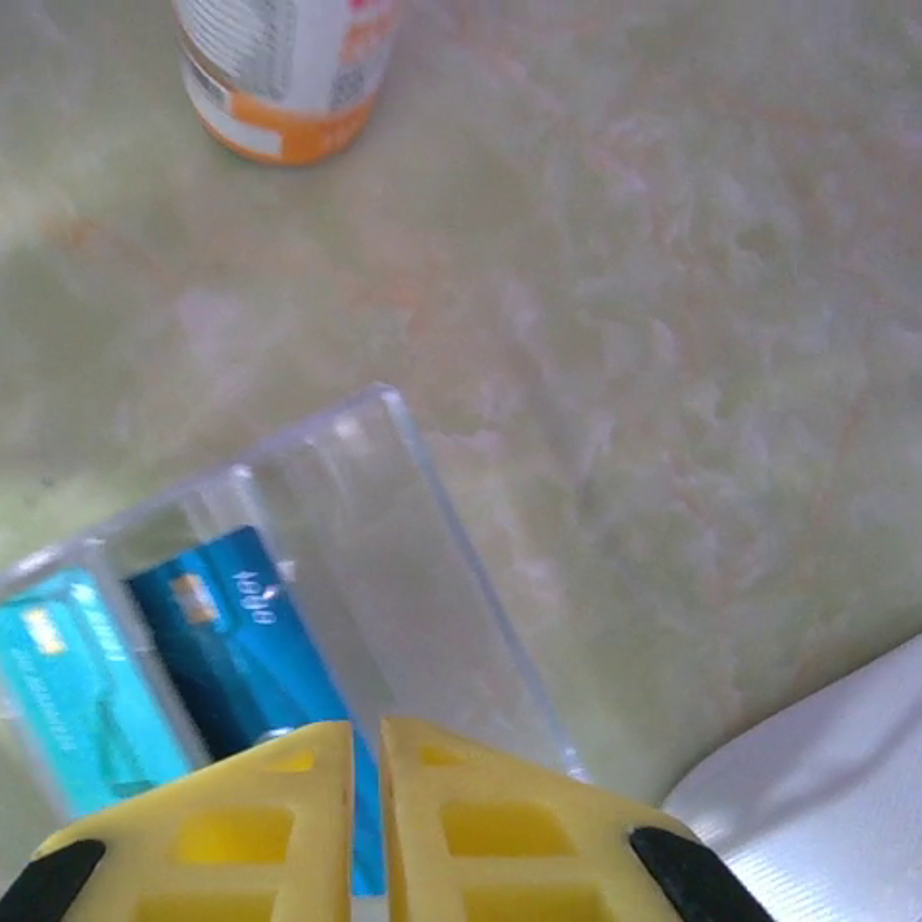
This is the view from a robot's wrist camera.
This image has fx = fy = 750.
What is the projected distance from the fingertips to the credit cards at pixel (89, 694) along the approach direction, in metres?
0.061 m.

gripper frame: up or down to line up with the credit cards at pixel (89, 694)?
Down.

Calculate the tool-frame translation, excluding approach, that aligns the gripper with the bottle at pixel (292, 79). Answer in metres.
Left 0.015 m and up 0.080 m.

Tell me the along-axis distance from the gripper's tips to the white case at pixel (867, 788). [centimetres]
5.9 cm.

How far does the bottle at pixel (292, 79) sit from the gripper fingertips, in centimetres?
13.7 cm.

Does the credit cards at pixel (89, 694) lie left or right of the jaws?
Left.

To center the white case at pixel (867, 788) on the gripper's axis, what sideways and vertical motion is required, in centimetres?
Right 12.1 cm and down 7.3 cm.

